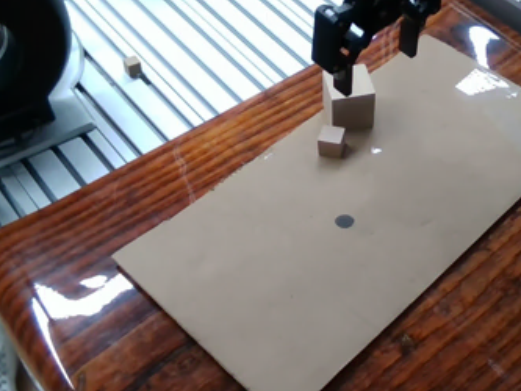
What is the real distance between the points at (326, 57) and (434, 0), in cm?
13.2
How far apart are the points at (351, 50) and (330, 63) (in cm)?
2.5
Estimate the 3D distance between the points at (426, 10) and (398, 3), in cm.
6.1
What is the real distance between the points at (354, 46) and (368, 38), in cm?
1.5
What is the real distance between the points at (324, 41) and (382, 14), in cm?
5.9
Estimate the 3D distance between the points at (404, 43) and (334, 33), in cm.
13.4
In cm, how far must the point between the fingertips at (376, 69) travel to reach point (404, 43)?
4.4
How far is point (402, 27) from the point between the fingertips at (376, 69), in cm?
5.1
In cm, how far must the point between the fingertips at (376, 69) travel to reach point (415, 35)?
5.2
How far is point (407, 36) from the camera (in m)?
0.748
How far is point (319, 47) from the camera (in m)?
0.675
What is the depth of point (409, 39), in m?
0.749
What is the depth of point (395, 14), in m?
0.691
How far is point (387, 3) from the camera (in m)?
0.672
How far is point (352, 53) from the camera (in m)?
0.682
